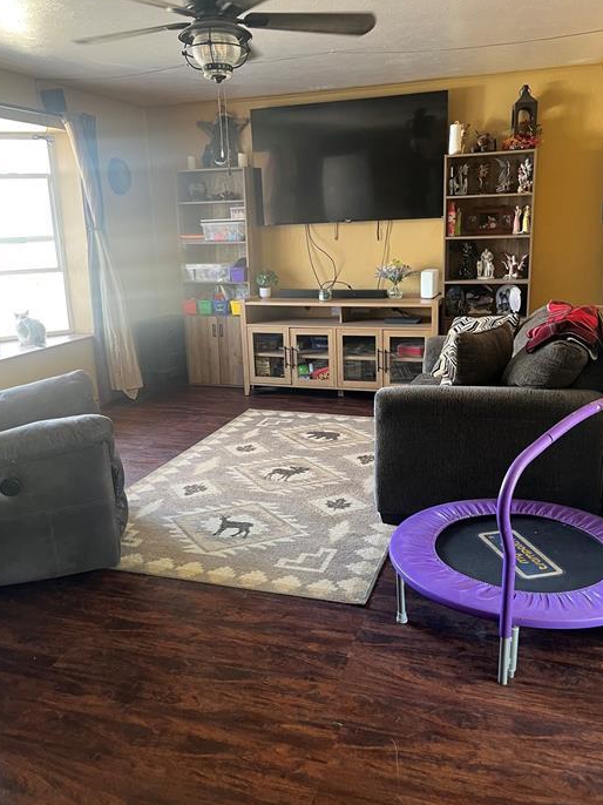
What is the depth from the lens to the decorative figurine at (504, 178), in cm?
468.0
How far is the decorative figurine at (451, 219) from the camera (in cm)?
476.4
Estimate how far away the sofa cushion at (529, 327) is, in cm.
341.7
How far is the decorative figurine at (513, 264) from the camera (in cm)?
475.4
